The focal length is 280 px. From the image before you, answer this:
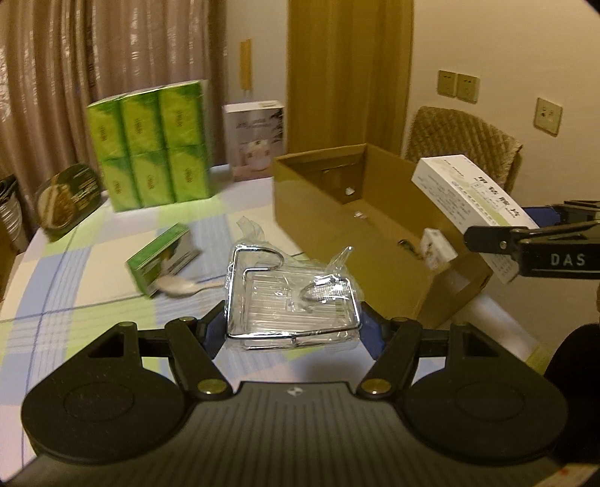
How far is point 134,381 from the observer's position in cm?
5.4

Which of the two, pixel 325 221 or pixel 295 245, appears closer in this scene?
pixel 325 221

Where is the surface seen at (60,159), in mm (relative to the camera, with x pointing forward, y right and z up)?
(1055, -1249, 423)

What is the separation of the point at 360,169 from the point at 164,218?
416 mm

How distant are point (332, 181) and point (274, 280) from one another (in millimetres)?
411

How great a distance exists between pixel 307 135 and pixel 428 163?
691 millimetres

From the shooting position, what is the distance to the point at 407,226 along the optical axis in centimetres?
50.0

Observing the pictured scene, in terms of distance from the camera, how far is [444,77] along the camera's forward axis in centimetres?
73.3

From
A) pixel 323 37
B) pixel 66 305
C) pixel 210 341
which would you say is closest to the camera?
pixel 210 341

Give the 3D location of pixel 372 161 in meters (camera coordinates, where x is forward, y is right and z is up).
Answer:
(0.528, 0.154, 0.154)

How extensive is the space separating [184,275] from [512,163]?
0.824m

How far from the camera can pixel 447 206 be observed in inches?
7.49

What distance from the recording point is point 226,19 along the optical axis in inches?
42.70

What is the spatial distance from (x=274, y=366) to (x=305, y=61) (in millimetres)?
776

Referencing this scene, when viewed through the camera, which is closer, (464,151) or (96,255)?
(96,255)

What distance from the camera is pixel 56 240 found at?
45.6 centimetres

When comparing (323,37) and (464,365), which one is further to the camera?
(323,37)

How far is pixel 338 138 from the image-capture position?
0.888 meters

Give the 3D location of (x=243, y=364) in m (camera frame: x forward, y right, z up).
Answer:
(0.285, -0.057, -0.139)

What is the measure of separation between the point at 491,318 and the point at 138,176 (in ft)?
2.290

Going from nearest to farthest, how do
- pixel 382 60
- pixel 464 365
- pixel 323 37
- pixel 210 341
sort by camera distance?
pixel 464 365 < pixel 210 341 < pixel 323 37 < pixel 382 60

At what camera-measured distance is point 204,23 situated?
1.067 m

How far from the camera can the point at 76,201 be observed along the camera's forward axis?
19.69 inches
